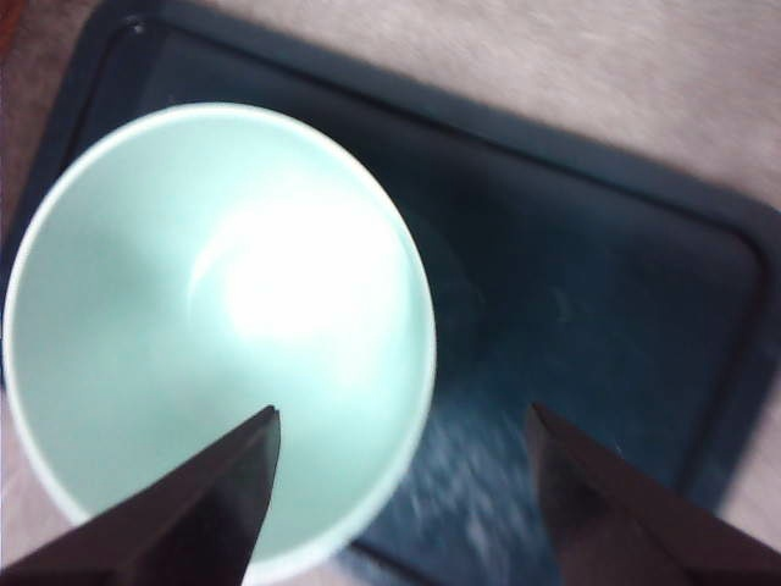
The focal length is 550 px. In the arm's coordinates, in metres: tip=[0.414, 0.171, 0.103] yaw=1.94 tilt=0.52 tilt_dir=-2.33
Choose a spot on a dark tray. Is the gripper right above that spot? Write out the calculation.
Dark tray: at (605, 283)
Where the gripper would land: (412, 418)
Offset right in the image ≈ 0.052 m
Offset up in the image ≈ 0.037 m
Image right, in the arm's axes = (cos(yaw), sin(yaw)) = (cos(1.94), sin(1.94)) = (-0.361, 0.933)
Image up, in the arm's axes = (-sin(yaw), cos(yaw)) = (-0.933, -0.361)
Move = offset right * image right + offset up * image up = 0.052 * (-0.361, 0.933) + 0.037 * (-0.933, -0.361) = (-0.053, 0.035) m
Target = tip + move = (0.414, 0.171) + (-0.053, 0.035) = (0.361, 0.206) m
Length of the move = sqrt((-0.053)^2 + 0.035^2) = 0.064 m
Lined up (within 0.02 m)? 0.064 >= 0.02, so no
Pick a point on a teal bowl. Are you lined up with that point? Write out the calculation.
Teal bowl: at (215, 269)
Where the gripper would land: (412, 418)
Offset right in the image ≈ -0.081 m
Offset up in the image ≈ 0.043 m
Image right, in the arm's axes = (cos(yaw), sin(yaw)) = (cos(1.94), sin(1.94)) = (-0.361, 0.933)
Image up, in the arm's axes = (-sin(yaw), cos(yaw)) = (-0.933, -0.361)
Move = offset right * image right + offset up * image up = -0.081 * (-0.361, 0.933) + 0.043 * (-0.933, -0.361) = (-0.011, -0.091) m
Target = tip + move = (0.414, 0.171) + (-0.011, -0.091) = (0.403, 0.080) m
Length of the move = sqrt((-0.011)^2 + (-0.091)^2) = 0.092 m
Lined up (within 0.02 m)? 0.092 >= 0.02, so no
